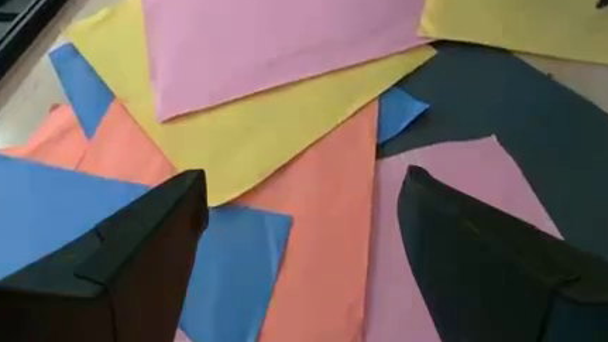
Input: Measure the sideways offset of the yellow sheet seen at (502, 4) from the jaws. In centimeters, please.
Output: Should be 21.2 cm to the right.
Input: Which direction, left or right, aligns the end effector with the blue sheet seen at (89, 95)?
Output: From what I can see, left.
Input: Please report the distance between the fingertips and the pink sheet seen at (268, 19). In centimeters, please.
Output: Around 36.6 cm, I'd say.
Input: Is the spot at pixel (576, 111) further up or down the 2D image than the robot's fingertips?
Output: In the 2D image, the spot at pixel (576, 111) appears further up.
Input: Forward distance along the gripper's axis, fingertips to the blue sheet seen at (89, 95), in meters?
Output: Something like 0.315 m.
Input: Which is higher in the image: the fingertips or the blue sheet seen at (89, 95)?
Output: In the image, the blue sheet seen at (89, 95) appears higher than the fingertips.
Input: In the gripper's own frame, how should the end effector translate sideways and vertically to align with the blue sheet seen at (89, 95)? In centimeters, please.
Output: The gripper should go 17.1 cm to the left and 7.5 cm down.
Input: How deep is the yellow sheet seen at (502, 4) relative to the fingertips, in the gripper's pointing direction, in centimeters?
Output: Approx. 32.8 cm.
